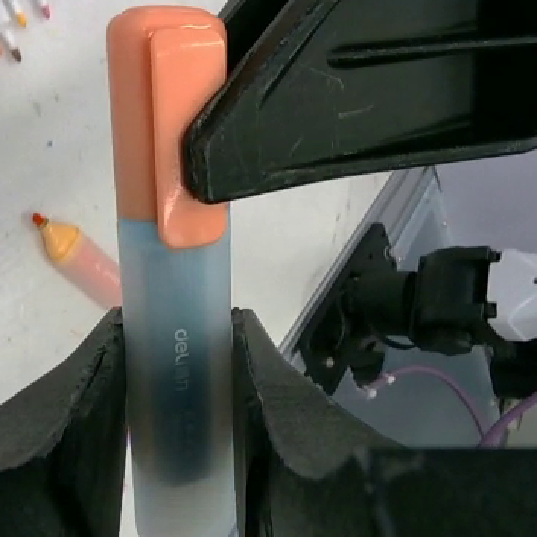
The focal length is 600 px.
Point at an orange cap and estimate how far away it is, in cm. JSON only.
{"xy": [166, 52], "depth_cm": 10.4}
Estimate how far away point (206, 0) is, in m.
0.45
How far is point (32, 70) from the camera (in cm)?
33.1
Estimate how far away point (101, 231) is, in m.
0.36
